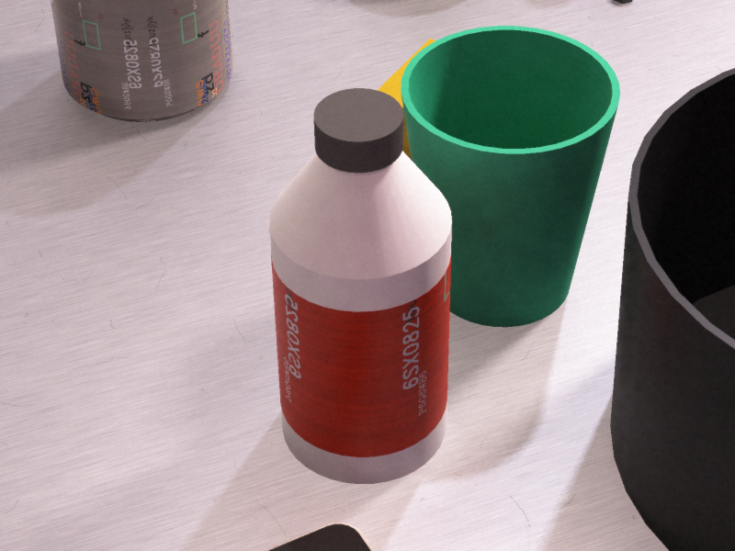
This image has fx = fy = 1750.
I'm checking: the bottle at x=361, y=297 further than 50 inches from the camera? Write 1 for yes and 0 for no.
0
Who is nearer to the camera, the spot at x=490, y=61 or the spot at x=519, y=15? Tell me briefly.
The spot at x=490, y=61, I think.
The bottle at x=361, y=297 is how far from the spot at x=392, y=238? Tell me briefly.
About 0.9 inches, straight-line.
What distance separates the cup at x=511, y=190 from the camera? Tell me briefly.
It's about 26.0 inches away.
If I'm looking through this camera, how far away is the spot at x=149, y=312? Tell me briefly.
Approximately 28.8 inches.
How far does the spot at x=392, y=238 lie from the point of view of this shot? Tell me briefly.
Its depth is about 23.2 inches.
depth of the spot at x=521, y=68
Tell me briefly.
28.2 inches, roughly.
